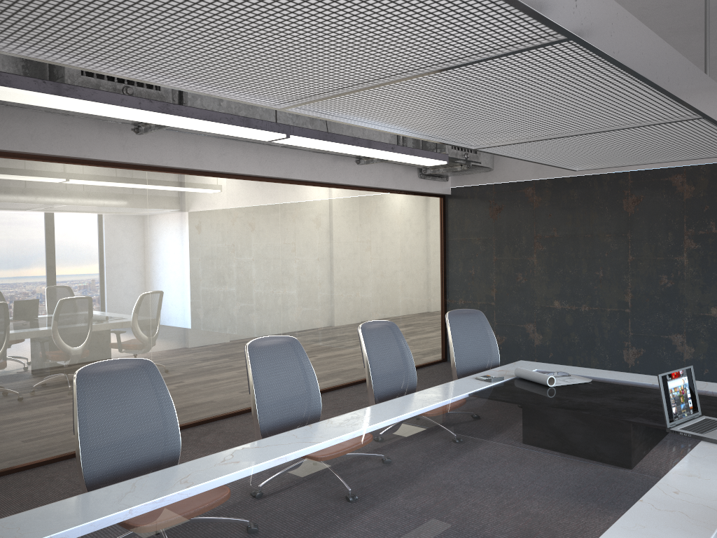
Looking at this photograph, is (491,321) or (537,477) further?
(491,321)

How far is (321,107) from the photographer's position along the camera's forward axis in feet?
9.28

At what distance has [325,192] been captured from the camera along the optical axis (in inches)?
285

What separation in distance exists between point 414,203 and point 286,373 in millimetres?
5339

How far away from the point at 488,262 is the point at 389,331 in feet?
15.1

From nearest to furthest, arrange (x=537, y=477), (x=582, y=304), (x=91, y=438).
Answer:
(x=537, y=477) < (x=91, y=438) < (x=582, y=304)

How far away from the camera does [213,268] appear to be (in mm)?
6099

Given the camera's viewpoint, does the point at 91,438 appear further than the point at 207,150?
No

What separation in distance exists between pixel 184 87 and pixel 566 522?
2.08 m

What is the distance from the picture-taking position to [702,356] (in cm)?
687

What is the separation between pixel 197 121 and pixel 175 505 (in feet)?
7.67

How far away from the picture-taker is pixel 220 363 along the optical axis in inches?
243

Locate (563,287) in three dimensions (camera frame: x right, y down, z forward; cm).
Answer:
(261, 24, 791)

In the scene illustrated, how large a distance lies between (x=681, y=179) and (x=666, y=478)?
544 cm

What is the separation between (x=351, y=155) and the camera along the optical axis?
6.66 metres

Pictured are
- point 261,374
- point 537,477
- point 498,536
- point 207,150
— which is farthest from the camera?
point 207,150

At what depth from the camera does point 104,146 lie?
5.14m

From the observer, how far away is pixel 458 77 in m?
2.36

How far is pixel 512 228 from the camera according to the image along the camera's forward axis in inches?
329

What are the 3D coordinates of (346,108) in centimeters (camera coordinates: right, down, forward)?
(-5, -74, 285)

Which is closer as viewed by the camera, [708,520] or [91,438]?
[708,520]

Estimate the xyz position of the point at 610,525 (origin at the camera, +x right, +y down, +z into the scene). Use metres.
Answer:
(0.83, 0.84, 2.04)

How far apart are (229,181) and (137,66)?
411 centimetres
